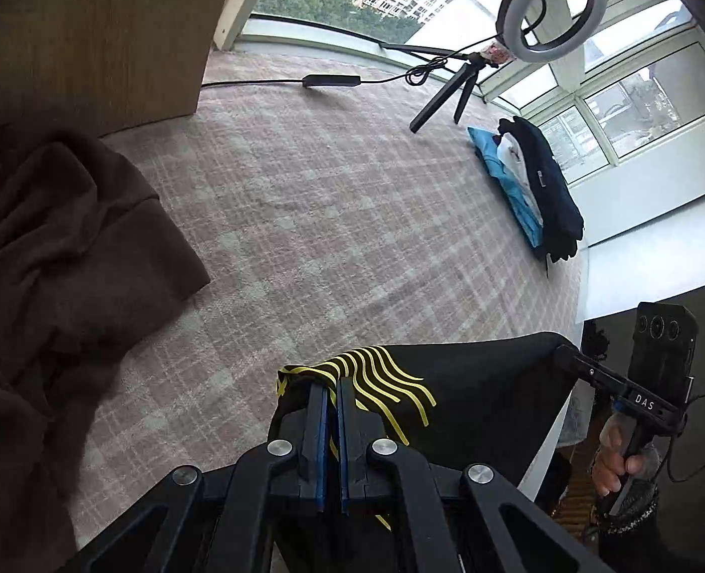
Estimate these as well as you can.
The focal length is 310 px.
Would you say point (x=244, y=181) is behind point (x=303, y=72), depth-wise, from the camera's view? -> no
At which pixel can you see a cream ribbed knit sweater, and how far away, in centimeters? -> not in frame
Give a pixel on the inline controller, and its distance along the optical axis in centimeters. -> (x=332, y=80), 29 cm
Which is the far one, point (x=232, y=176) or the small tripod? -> the small tripod
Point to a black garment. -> (x=482, y=395)
